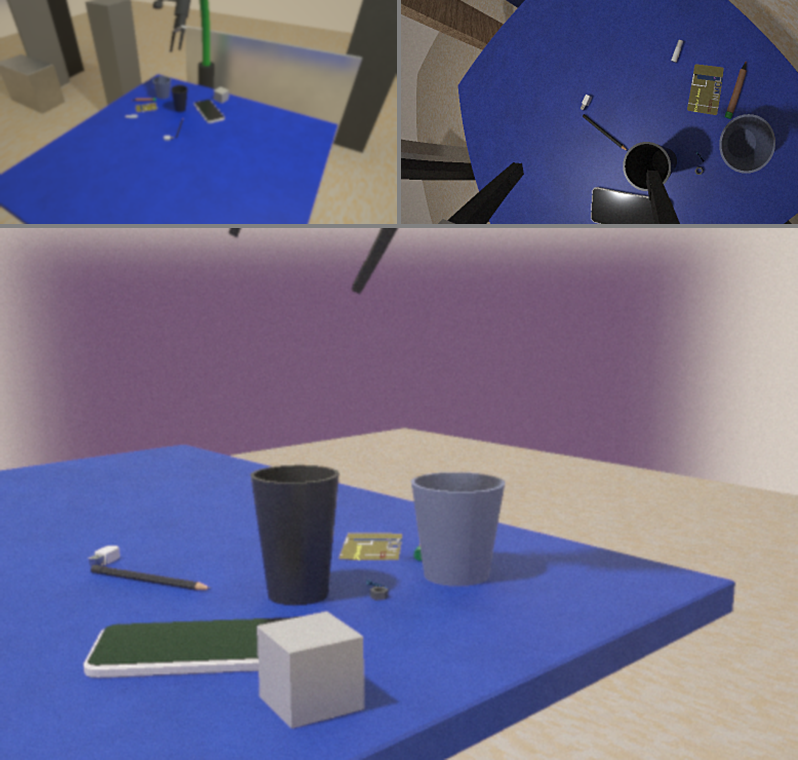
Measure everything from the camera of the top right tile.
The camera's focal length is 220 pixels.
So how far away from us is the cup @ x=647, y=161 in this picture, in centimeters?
Somewhere near 37.0 centimeters.
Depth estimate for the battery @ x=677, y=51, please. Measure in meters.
The camera is 0.379 meters from the battery @ x=677, y=51.
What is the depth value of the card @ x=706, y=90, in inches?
About 13.9 inches.
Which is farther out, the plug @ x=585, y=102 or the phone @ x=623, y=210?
Looks like the plug.
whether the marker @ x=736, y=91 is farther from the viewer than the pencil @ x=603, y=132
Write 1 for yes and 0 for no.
0
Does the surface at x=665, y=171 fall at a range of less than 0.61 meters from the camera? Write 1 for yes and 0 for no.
1
